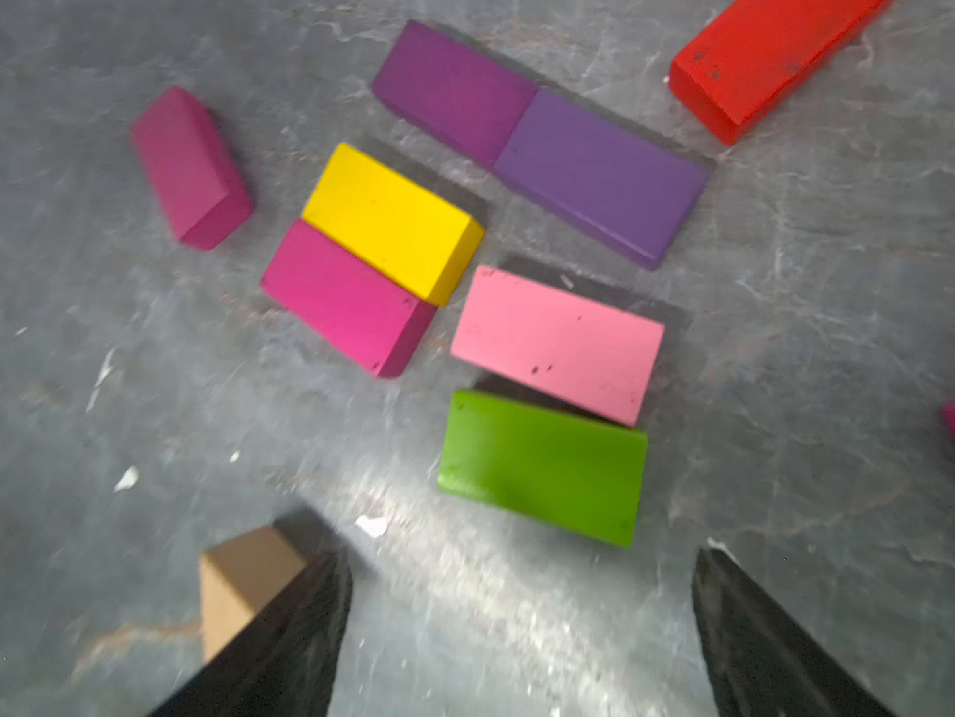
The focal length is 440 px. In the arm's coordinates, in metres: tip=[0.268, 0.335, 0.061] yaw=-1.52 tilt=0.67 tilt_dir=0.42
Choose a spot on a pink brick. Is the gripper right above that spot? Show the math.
Pink brick: at (554, 341)
Spot straight below the gripper: (556, 527)
Gap right in the image ≈ 0.000 m
Gap up in the image ≈ 0.050 m
Image right, in the arm's axes = (cos(yaw), sin(yaw)) = (cos(-1.52), sin(-1.52)) = (0.051, -0.999)
Image up, in the arm's axes = (-sin(yaw), cos(yaw)) = (0.999, 0.051)
Move = gap right · image right + gap up · image up = 0.000 · (0.051, -0.999) + 0.050 · (0.999, 0.051) = (0.050, 0.003) m
New position = tip + move = (0.268, 0.335) + (0.050, 0.003) = (0.318, 0.338) m
Distance to move = √(0.050² + 0.003²) = 0.050 m
Lined up (within 0.02 m)? 0.050 ≥ 0.02, so no
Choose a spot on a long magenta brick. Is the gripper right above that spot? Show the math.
Long magenta brick: at (189, 168)
Spot straight below the gripper: (556, 527)
Gap right in the image ≈ -0.149 m
Gap up in the image ≈ 0.118 m
Image right, in the arm's axes = (cos(yaw), sin(yaw)) = (cos(-1.52), sin(-1.52)) = (0.051, -0.999)
Image up, in the arm's axes = (-sin(yaw), cos(yaw)) = (0.999, 0.051)
Move = gap right · image right + gap up · image up = -0.149 · (0.051, -0.999) + 0.118 · (0.999, 0.051) = (0.110, 0.155) m
New position = tip + move = (0.268, 0.335) + (0.110, 0.155) = (0.378, 0.490) m
Distance to move = √(0.110² + 0.155²) = 0.190 m
Lined up (within 0.02 m)? 0.190 ≥ 0.02, so no
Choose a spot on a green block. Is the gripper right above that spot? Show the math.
Green block: at (550, 465)
Spot straight below the gripper: (556, 527)
Gap right in the image ≈ -0.002 m
Gap up in the image ≈ 0.016 m
Image right, in the arm's axes = (cos(yaw), sin(yaw)) = (cos(-1.52), sin(-1.52)) = (0.051, -0.999)
Image up, in the arm's axes = (-sin(yaw), cos(yaw)) = (0.999, 0.051)
Move = gap right · image right + gap up · image up = -0.002 · (0.051, -0.999) + 0.016 · (0.999, 0.051) = (0.016, 0.003) m
New position = tip + move = (0.268, 0.335) + (0.016, 0.003) = (0.284, 0.338) m
Distance to move = √(0.016² + 0.003²) = 0.016 m
Lined up (within 0.02 m)? 0.016 < 0.02, so yes
